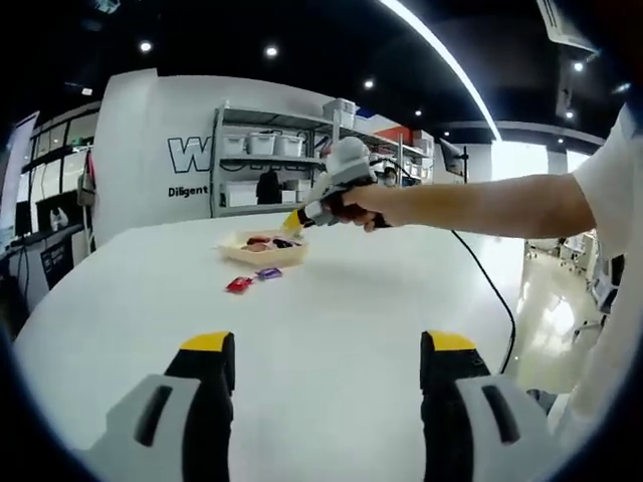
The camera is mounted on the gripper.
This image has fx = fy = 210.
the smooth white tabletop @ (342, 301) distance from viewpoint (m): 0.29
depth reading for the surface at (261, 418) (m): 0.11
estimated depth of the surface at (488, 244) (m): 0.63
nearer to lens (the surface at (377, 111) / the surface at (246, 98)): surface at (246, 98)
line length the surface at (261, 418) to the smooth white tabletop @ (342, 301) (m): 0.20
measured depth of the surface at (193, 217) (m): 2.26
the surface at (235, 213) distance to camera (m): 2.31
